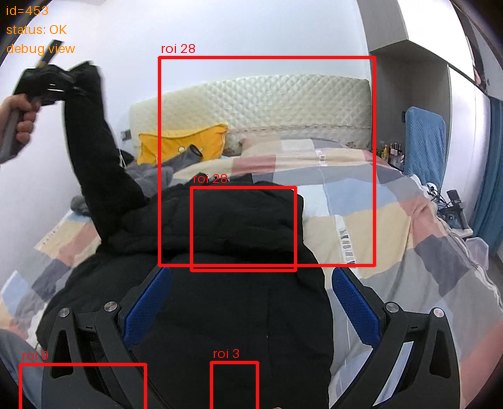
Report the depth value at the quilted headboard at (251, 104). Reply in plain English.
Measured from the camera, the quilted headboard at (251, 104) is 1060 mm away.

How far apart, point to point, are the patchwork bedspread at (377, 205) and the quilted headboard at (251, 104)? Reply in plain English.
The patchwork bedspread at (377, 205) and the quilted headboard at (251, 104) are 925 mm apart.

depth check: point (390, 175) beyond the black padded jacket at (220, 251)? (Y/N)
Y.

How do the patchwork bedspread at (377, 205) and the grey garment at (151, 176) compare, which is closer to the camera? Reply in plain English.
In this photo, of the patchwork bedspread at (377, 205) and the grey garment at (151, 176), the one closer to the camera is the patchwork bedspread.

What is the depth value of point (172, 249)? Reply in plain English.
Point (172, 249) appears at a camera distance of 333 mm.

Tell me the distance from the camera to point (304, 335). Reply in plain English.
From the look of it, point (304, 335) is 202 mm from the camera.

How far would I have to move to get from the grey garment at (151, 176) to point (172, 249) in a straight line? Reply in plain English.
Straight-line distance, the grey garment at (151, 176) to point (172, 249): 489 mm.

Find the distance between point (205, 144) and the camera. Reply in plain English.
The depth of point (205, 144) is 1033 mm.

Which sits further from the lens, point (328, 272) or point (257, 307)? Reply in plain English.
Seen from the camera, of point (257, 307) and point (328, 272) the further one is point (328, 272).

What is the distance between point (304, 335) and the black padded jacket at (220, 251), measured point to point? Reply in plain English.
The actual distance between point (304, 335) and the black padded jacket at (220, 251) is close to 192 mm.

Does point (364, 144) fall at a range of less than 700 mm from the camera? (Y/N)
N.

